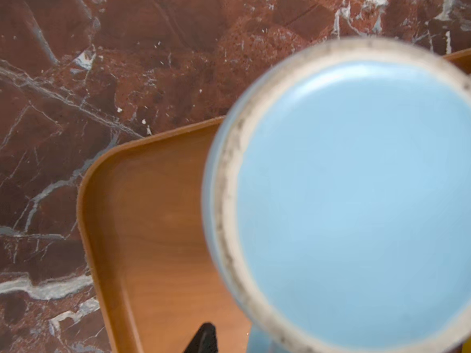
If the brown tray near 162,292 were nudged away from the picture's centre line, which way would it travel, right or left?
Left.
If a printed copy of the photo were rotated by 180 degrees once, where would the brown tray near 162,292 be, left or right?
Right.
